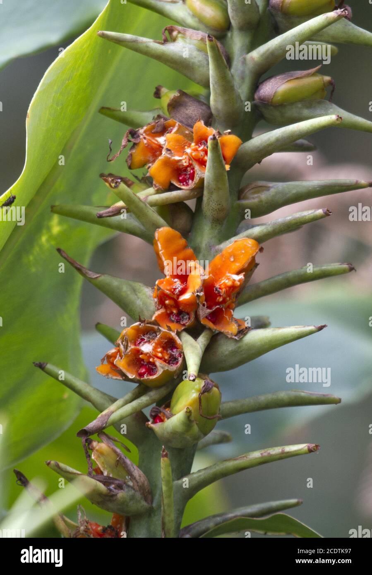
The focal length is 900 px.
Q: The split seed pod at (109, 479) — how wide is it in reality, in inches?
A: 0.7 in
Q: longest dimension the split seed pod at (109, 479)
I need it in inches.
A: 1.3 in
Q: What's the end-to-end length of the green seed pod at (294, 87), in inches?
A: 1.0 in
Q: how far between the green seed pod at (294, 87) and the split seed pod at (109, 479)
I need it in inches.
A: 5.3 in
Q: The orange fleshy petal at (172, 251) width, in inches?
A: 0.4 in
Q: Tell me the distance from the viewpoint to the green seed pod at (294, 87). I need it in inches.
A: 11.3 in
